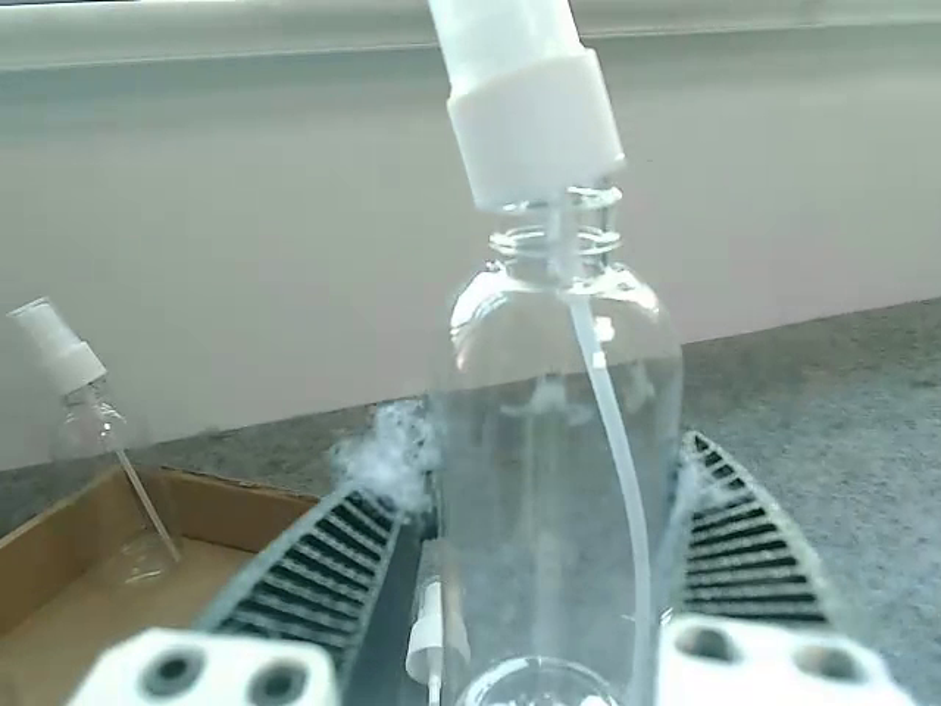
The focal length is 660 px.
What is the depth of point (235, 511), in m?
0.335
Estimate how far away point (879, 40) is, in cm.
50.0
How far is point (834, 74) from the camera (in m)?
0.501
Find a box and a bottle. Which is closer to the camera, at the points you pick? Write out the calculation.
Box: pixel (63, 614), depth ≈ 31.0 cm
Bottle: pixel (138, 540), depth ≈ 34.5 cm
Depths: 31.0 < 34.5
Closer to the camera: box
